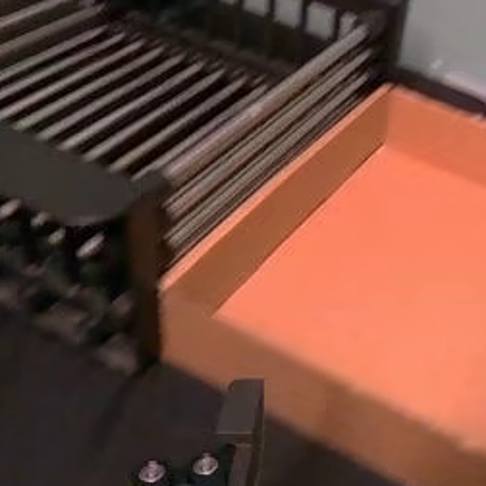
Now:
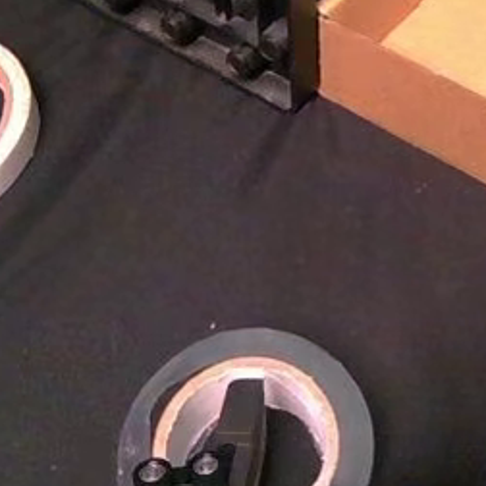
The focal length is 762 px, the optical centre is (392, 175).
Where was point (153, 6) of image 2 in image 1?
[8, 278]
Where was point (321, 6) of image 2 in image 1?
[160, 284]
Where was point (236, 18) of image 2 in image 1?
[85, 290]
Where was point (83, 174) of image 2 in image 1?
out of view
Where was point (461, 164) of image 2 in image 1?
[291, 419]
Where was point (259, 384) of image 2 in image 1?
out of view
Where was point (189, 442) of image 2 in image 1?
out of view
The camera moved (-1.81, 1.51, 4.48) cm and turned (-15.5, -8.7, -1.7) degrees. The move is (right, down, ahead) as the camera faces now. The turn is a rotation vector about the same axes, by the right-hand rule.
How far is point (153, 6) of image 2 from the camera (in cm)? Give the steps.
In image 1: (8, 278)
Lens distortion: small
Without the rotation = (8, 278) rotated by (15.5, 8.7, 1.7) degrees = (144, 61)
Parallax in y = 61 - 6 = 55 px
Pixels from centre = 61 - 175 = -114 px
Depth = (focal length * move down - pixels from centre * move ahead) / parallax = (762 * 1.51 - (-114) * 4.48) / 55 = (1150.62 - (-510.72)) / 55 = 1661.34 / 55 = 30.2 cm
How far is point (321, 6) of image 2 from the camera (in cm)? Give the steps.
In image 1: (160, 284)
Lens distortion: small
Without the rotation = (160, 284) rotated by (15.5, 8.7, 1.7) degrees = (282, 71)
Parallax in y = 71 - 6 = 65 px
Pixels from centre = 71 - 175 = -104 px
Depth = (focal length * move down - pixels from centre * move ahead) / parallax = (762 * 1.51 - (-104) * 4.48) / 65 = (1150.62 - (-465.92)) / 65 = 1616.54 / 65 = 24.9 cm
